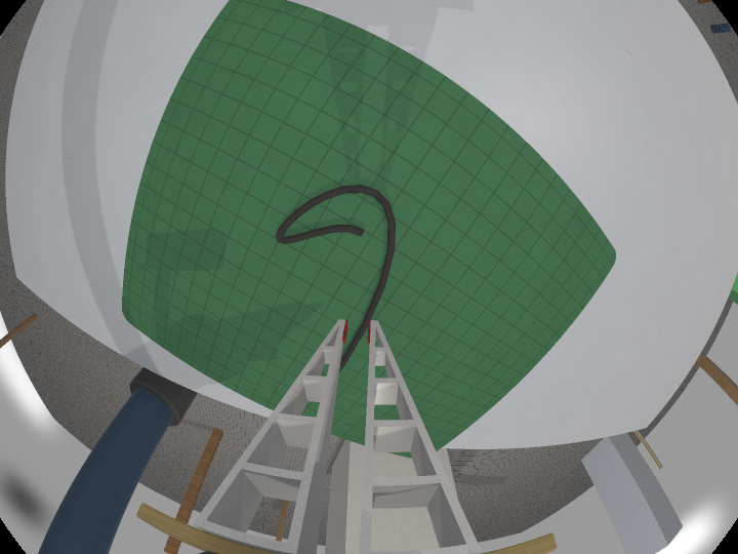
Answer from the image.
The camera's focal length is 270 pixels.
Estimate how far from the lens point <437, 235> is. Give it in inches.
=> 7.9
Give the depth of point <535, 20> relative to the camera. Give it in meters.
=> 0.124
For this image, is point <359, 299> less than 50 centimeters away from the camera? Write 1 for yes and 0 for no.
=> 1
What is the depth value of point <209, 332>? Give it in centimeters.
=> 23.5
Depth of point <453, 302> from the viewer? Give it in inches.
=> 8.7
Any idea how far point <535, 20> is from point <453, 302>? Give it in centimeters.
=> 26.3
